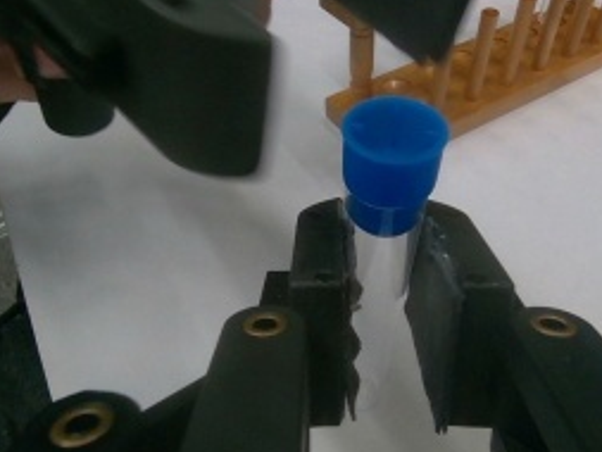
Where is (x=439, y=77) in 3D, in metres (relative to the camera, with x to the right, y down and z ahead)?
(0.079, -0.085, 0.291)

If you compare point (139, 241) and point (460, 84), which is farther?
point (460, 84)

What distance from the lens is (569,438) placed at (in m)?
0.052

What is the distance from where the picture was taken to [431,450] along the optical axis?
7.77 inches

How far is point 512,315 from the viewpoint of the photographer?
0.073m

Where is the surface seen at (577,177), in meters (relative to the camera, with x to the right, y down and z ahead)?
(0.159, -0.028, 0.288)

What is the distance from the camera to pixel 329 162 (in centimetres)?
31.4

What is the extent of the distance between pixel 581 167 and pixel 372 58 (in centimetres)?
13.8

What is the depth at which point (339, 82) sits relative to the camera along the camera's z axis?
0.371 metres

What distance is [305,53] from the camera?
0.399 meters

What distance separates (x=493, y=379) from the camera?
0.253 feet

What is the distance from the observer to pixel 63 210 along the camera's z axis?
0.307 m

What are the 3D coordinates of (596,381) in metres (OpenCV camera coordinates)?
(0.035, 0.018, 0.059)

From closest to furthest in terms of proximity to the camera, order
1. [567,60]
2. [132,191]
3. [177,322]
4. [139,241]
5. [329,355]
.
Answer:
[329,355] < [177,322] < [139,241] < [132,191] < [567,60]

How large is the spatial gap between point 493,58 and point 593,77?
7.6 cm

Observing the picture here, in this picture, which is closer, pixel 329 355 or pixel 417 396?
pixel 329 355

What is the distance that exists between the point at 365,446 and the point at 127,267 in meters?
0.150

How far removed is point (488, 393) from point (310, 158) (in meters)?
0.249

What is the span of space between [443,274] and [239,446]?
0.042 meters

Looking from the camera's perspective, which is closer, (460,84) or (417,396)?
(417,396)

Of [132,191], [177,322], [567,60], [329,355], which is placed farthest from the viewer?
[567,60]

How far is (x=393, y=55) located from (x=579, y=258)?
0.693 ft

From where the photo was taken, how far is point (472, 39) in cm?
36.9
